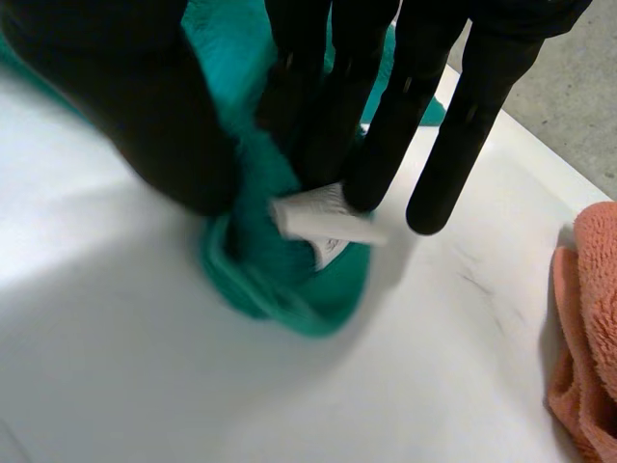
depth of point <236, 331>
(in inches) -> 4.0 inches
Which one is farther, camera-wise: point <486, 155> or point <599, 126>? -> point <599, 126>
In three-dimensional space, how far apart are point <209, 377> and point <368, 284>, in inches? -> 2.6 inches
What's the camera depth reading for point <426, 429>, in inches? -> 4.3 inches
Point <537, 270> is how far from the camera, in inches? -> 8.1 inches
